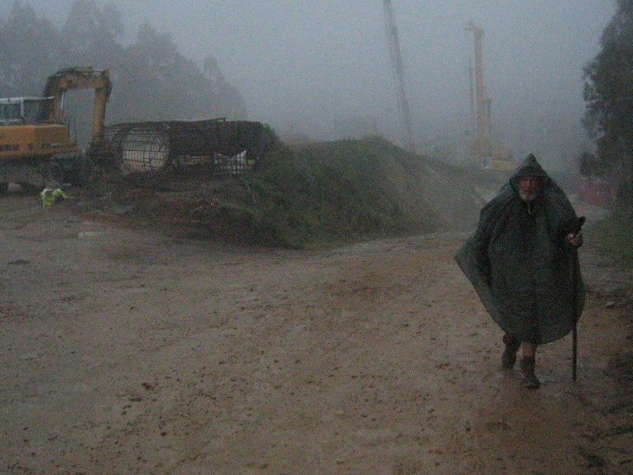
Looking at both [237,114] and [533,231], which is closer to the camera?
[533,231]

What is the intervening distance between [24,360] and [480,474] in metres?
4.47

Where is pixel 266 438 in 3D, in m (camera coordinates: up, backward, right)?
(-1.40, -4.79, -0.35)

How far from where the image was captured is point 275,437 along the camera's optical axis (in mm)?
4798

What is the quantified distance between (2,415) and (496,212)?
13.7 feet

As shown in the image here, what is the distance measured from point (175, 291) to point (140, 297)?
56 cm

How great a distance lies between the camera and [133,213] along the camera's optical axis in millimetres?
15705

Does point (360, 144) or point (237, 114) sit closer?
point (360, 144)

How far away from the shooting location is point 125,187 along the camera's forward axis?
55.9 feet

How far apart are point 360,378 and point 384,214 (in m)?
15.0

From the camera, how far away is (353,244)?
1650 cm

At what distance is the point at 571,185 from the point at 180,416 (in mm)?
43054

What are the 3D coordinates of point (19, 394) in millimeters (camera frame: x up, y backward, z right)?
(-1304, -5658, -2472)

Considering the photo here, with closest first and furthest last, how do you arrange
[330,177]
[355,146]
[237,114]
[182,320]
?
[182,320] < [330,177] < [355,146] < [237,114]

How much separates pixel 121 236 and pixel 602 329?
9.52 meters

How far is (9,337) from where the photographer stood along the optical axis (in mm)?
7256

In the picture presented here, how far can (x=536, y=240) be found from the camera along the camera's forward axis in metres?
5.46

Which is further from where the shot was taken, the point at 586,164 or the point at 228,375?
the point at 586,164

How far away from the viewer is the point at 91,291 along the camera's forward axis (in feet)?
31.2

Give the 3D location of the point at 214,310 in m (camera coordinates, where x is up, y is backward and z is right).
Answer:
(-0.90, -8.53, -1.27)

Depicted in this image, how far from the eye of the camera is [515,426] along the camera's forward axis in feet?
15.8

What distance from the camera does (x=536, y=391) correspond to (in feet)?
17.7

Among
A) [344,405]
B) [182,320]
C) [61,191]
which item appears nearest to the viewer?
[344,405]
